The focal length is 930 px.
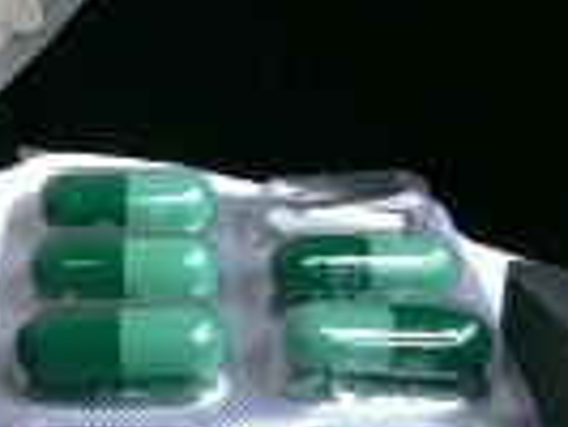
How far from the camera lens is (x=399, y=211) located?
119mm

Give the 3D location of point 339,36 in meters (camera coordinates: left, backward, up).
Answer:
(-0.033, -0.601, 0.112)

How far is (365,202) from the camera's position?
120mm

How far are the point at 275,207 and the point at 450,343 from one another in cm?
3.1

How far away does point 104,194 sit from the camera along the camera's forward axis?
107 millimetres

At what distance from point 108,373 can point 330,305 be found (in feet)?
0.076

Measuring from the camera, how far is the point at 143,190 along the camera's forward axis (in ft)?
0.354

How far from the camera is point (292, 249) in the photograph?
10.2cm

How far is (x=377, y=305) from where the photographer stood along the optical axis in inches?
3.69

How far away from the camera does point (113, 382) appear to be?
0.285 ft

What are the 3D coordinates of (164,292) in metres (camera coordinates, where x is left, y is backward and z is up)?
(0.013, -0.095, -0.008)

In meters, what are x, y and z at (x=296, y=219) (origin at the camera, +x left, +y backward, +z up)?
(-0.001, -0.113, -0.001)

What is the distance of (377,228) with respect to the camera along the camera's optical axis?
11.5 cm

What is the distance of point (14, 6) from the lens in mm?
204
